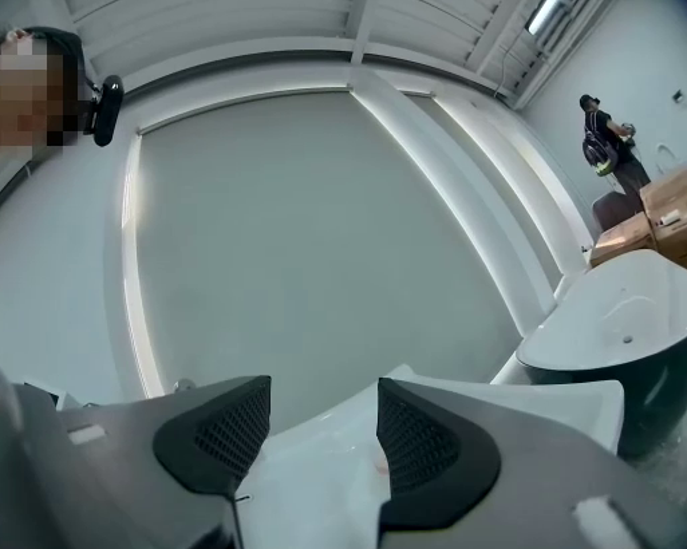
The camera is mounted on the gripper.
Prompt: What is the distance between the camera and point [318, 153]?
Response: 0.970 m

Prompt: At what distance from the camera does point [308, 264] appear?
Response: 0.734 m

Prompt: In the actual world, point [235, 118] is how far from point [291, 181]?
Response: 0.676 m

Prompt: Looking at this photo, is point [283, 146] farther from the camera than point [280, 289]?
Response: Yes

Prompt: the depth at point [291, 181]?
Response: 0.858 m

